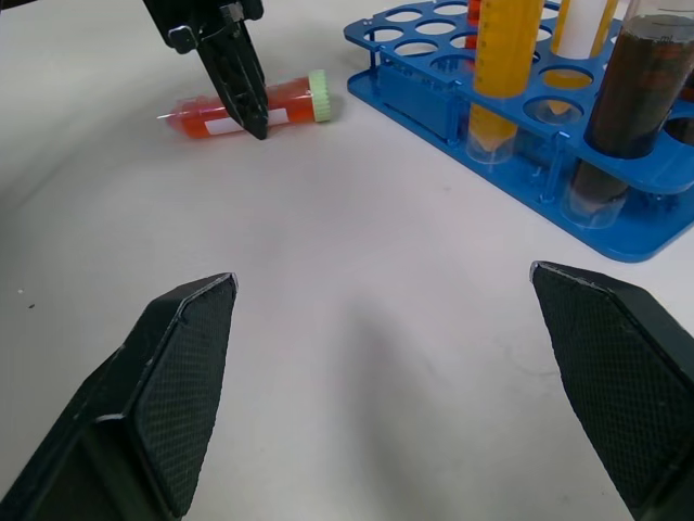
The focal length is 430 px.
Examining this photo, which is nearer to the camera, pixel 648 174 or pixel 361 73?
pixel 648 174

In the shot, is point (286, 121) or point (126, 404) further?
point (286, 121)

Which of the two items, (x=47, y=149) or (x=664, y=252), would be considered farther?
(x=47, y=149)

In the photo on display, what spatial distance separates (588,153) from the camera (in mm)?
196

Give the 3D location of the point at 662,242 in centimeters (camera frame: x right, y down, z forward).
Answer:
(15.4, -0.8, 20.2)

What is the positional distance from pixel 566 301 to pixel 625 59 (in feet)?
0.459

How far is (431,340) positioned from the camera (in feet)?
0.582

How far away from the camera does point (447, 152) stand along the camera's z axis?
0.885 feet

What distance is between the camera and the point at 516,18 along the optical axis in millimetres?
207

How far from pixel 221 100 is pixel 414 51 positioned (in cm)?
14.9

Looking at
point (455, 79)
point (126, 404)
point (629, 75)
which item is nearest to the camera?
point (126, 404)

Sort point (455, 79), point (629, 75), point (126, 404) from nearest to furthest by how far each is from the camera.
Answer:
point (126, 404)
point (629, 75)
point (455, 79)

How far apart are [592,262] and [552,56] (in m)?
0.133

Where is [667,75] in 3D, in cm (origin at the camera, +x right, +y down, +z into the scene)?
(12.7, -7.2, 16.5)

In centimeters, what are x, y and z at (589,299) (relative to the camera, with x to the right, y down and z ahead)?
(4.6, 0.7, 7.8)

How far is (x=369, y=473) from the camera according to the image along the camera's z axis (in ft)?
0.472

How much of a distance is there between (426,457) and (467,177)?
0.166 meters

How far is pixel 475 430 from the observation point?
14.9 cm

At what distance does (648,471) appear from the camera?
0.063 metres

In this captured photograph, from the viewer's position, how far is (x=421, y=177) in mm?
258

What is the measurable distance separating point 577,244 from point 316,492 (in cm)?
16.8

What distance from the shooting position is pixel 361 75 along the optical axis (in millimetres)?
345
